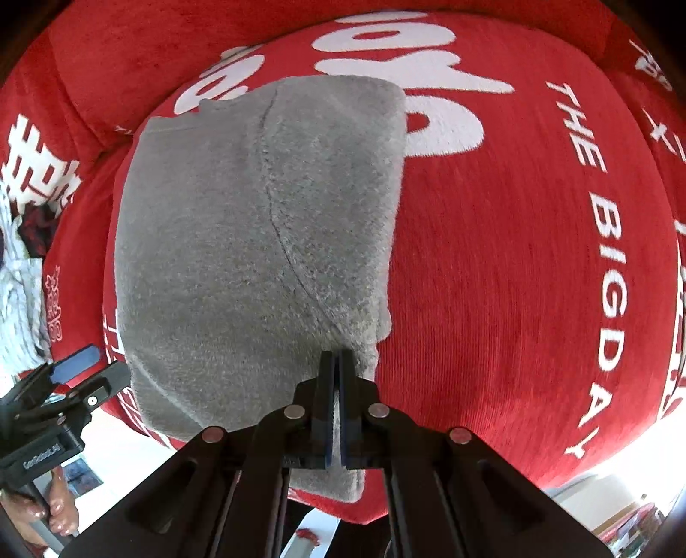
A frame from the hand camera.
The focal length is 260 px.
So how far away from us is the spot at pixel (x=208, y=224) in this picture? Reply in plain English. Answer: It's about 137 millimeters away.
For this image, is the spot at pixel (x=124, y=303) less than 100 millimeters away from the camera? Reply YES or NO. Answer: NO
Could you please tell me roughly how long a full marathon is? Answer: About 42.2 kilometres
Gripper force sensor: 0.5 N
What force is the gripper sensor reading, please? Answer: 0.5 N
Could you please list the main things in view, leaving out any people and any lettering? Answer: Grey cloth, red cushions, black grippers, striped cloth
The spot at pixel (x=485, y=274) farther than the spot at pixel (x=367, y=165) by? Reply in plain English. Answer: The spot at pixel (x=485, y=274) is 21 millimeters farther back.
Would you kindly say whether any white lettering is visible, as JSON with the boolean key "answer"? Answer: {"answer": true}
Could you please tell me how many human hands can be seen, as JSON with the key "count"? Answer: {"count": 1}
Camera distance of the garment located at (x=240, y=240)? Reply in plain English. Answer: 130 millimeters or so.
